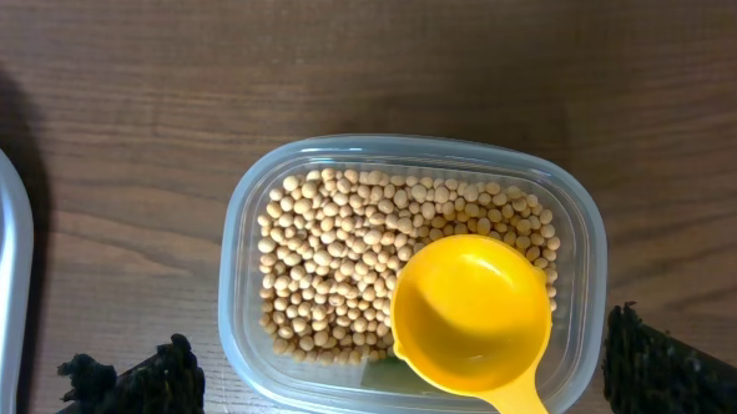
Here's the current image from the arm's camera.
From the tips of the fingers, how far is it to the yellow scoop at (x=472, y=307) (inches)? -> 3.5 inches
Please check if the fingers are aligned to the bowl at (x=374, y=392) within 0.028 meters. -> No
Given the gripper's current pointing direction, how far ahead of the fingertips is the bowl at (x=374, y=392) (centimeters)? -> 5.8 centimeters
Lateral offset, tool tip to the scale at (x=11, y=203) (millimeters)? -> Left 218 millimeters
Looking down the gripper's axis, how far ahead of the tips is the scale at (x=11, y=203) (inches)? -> 5.6 inches
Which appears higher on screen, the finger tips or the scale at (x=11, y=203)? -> The scale at (x=11, y=203)
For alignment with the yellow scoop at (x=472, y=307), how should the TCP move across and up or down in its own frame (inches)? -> Right 1.4 inches, down 1.4 inches
